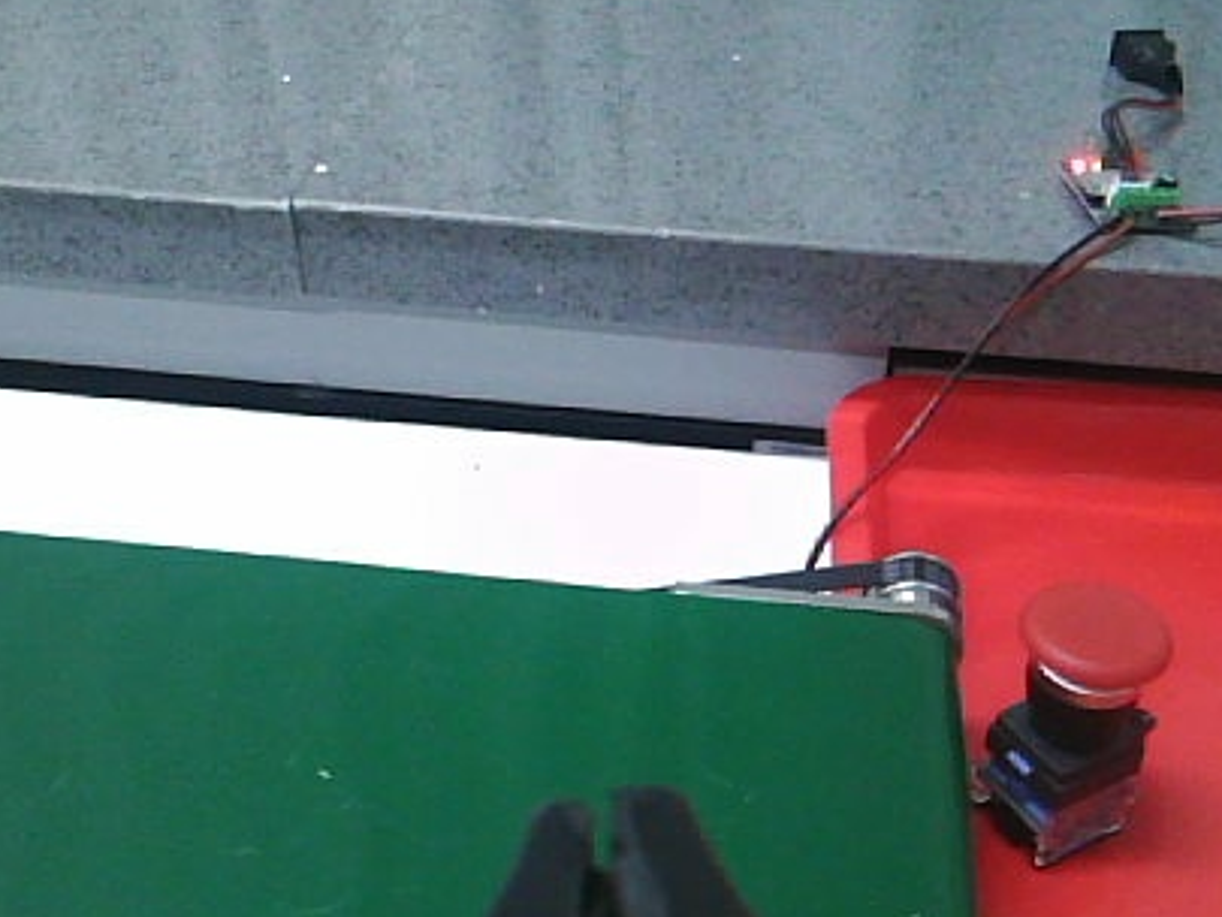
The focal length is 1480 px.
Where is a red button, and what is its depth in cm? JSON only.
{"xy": [1096, 634], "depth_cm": 38.4}
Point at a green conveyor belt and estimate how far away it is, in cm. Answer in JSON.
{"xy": [185, 791], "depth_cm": 35.2}
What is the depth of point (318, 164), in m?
0.555
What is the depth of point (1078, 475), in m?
0.552
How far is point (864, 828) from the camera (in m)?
0.344
